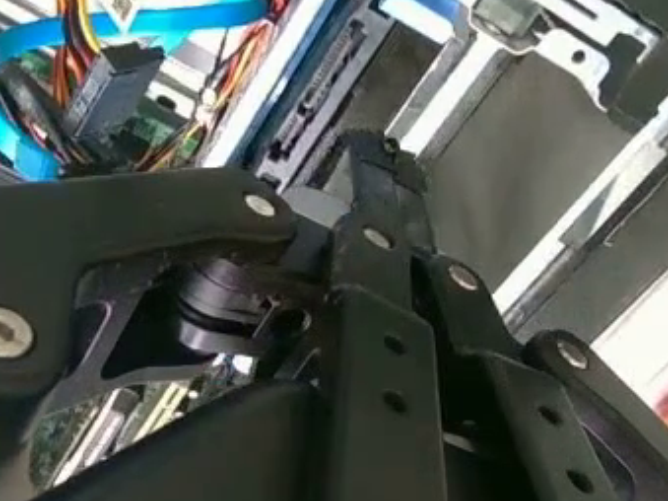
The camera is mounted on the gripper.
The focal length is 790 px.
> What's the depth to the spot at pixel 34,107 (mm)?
275 mm
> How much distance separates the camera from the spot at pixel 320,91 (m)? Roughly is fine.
0.19 m
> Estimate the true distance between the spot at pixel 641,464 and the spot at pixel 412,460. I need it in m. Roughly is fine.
0.05 m
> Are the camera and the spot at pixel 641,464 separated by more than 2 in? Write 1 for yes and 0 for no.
1
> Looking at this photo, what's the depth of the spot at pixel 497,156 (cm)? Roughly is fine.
30 cm
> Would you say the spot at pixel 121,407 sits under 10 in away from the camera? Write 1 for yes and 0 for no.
0
